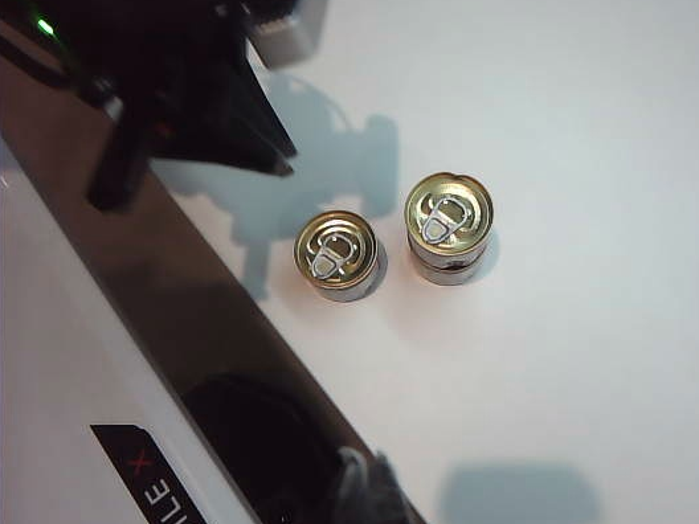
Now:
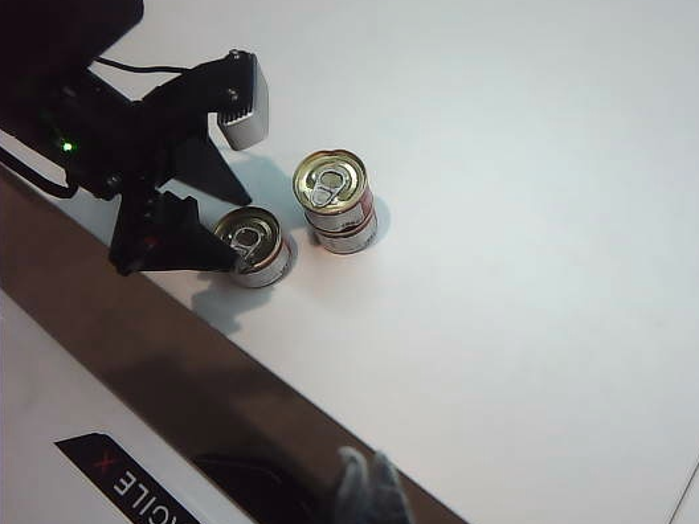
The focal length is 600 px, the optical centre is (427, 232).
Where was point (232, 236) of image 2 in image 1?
[321, 242]
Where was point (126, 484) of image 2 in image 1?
[158, 494]
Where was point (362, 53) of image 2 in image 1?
[504, 33]
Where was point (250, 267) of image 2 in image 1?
[334, 283]
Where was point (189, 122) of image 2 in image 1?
moved
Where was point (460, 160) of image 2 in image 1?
[593, 198]
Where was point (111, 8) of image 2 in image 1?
moved
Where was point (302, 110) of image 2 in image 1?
[422, 91]
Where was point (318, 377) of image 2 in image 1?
[383, 424]
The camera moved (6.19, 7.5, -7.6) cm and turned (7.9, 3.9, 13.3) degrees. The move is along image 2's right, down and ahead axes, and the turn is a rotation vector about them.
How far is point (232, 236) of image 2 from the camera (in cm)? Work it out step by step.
Same point in image 1: (321, 242)
Lens distortion: small
Corrected for the turn = (321, 242) rotated by (-7.9, -3.9, -13.3) degrees = (292, 355)
Parallax in y = 355 - 236 = 119 px
Pixels from centre = 355 - 232 = 123 px
Depth = (focal length · move down - pixels from centre · move ahead) / parallax = (600 · 7.5 - 123 · (-7.6)) / 119 = (4500 - (-934.8)) / 119 = 5434.8 / 119 = 45.7 cm
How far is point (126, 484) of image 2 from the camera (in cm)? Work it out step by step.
Same point in image 1: (158, 494)
Lens distortion: small
Corrected for the turn = (158, 494) rotated by (-7.9, -3.9, -13.3) degrees = (169, 678)
Parallax in y = 678 - 484 = 194 px
Pixels from centre = 678 - 232 = 446 px
Depth = (focal length · move down - pixels from centre · move ahead) / parallax = (600 · 7.5 - 446 · (-7.6)) / 194 = (4500 - (-3389.6)) / 194 = 7889.6 / 194 = 40.7 cm
